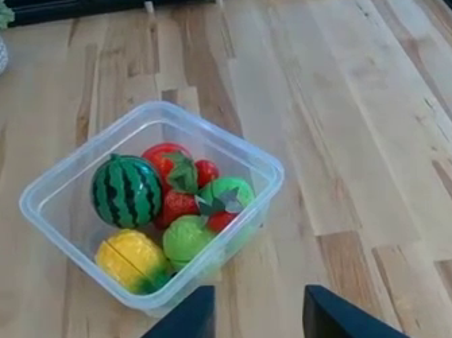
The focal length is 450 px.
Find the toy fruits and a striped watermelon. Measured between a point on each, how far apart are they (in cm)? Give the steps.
Toy fruits: pixel (188, 239), depth ≈ 35.2 cm
Striped watermelon: pixel (126, 191), depth ≈ 36.8 cm
Offset in the image plane ≈ 6.5 cm
Depth offset = 36.8 - 35.2 = 1.6 cm
Total distance = sqrt(offset in the image plane^2 + depth offset^2) = sqrt(6.5^2 + 1.6^2) = 6.7 cm
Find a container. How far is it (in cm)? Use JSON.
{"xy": [138, 112], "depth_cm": 43.2}
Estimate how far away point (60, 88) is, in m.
0.593
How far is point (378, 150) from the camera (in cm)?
46.7
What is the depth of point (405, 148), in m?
0.463
